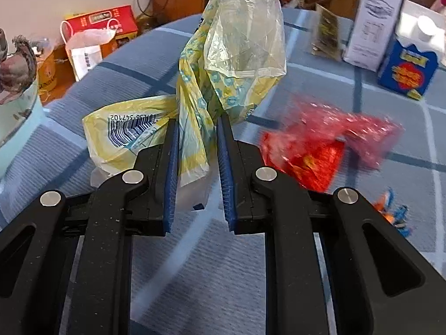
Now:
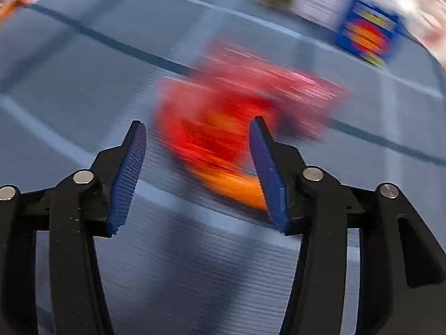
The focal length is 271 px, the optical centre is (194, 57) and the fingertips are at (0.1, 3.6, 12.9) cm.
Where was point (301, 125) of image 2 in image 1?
[366, 159]
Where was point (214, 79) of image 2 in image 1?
[293, 127]
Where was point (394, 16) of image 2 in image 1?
[428, 53]
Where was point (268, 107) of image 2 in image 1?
[340, 147]
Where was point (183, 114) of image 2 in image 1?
[278, 160]
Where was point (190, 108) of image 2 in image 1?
[281, 154]
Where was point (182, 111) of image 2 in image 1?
[276, 157]
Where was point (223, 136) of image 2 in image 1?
[310, 174]
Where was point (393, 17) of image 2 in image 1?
[427, 54]
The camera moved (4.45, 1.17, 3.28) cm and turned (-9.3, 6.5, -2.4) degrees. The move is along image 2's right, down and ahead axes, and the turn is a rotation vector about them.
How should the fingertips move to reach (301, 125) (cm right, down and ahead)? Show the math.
In image 1: (366, 159)
Lens distortion: too large to triangulate
Estimated depth ≈ 18.7 cm
Right of the camera ≈ 8.0 cm
Down from the camera ≈ 5.1 cm
From the fingertips = (right, down, depth) - fingertips = (8.0, 5.1, 18.7) - (0.1, 3.6, 12.9) = (7.9, 1.5, 5.8) cm
Is that point where the fingertips would close? no
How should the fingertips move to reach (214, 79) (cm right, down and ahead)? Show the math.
In image 1: (293, 127)
Lens distortion: too large to triangulate
Estimated depth ≈ 17.5 cm
Right of the camera = (x - centre x) * depth / focal length = (214 - 194) * 17.5 / 271 = 1.3 cm
Down from the camera = (y - centre y) * depth / focal length = (79 - 57) * 17.5 / 271 = 1.4 cm
From the fingertips = (right, down, depth) - fingertips = (1.3, 1.4, 17.5) - (0.1, 3.6, 12.9) = (1.2, -2.2, 4.6) cm
Is that point where the fingertips would close? no
